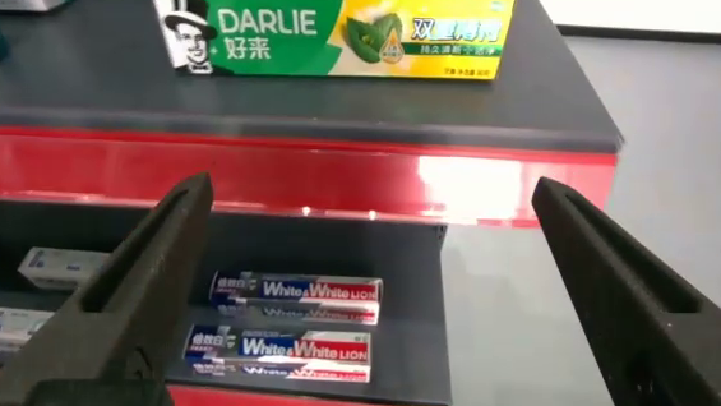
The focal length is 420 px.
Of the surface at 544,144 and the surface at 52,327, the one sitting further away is the surface at 544,144.
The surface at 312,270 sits 63.2 centimeters from the camera.
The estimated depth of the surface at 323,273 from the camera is 62.6 centimeters.
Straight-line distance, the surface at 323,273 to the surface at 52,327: 56.3 centimeters.
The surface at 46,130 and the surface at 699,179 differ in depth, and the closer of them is the surface at 46,130.
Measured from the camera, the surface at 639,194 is 141.9 centimeters away.
